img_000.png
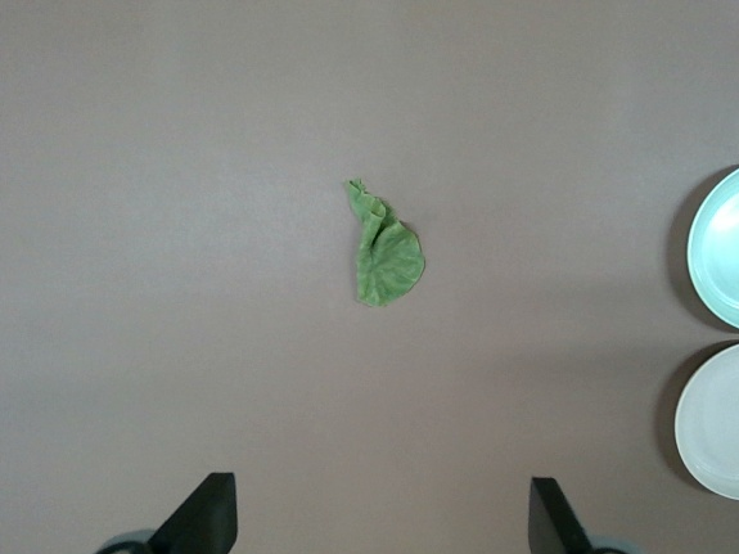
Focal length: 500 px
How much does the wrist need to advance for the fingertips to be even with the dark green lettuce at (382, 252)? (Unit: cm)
42.5
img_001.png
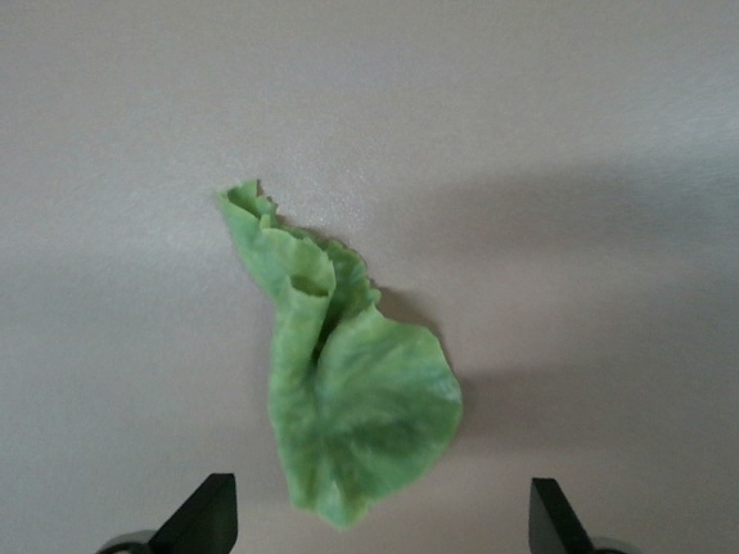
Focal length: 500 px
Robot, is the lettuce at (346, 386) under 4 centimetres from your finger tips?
No.
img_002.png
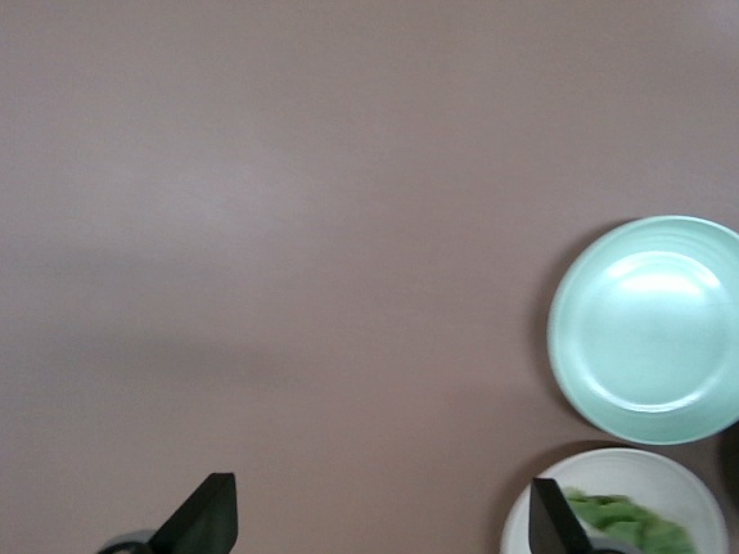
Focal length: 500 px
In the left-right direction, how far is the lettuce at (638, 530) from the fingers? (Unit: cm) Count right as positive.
21.5
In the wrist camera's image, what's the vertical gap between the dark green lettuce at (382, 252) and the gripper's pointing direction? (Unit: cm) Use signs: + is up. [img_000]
9.7
